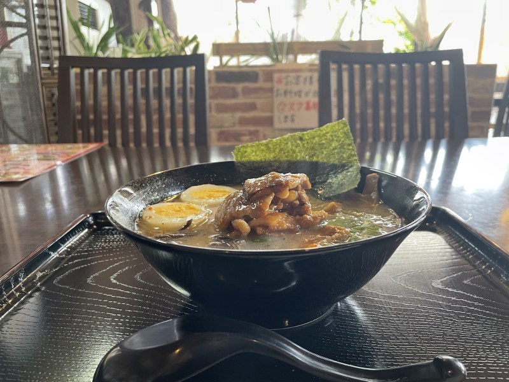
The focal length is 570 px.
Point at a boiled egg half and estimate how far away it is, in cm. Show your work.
Pixel: (174, 215)
Edge pixels: (140, 217), (210, 212)
Size in pixels = √((210 − 140)² + (217 − 212)²) = 70 px
True size ≈ 5.2 cm
Distance = focal length × true size ÷ size in pixels = 570 × 5.2 ÷ 70 = 42.3 cm
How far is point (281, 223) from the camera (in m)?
0.391
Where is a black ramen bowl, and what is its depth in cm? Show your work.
Pixel: (265, 270)
Edge pixels: (107, 217), (387, 258)
Size in pixels = √((387 − 107)² + (258 − 217)²) = 283 px
True size ≈ 17.0 cm
Distance = focal length × true size ÷ size in pixels = 570 × 17.0 ÷ 283 = 34.2 cm
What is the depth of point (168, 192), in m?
0.458
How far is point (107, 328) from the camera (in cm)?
36.3
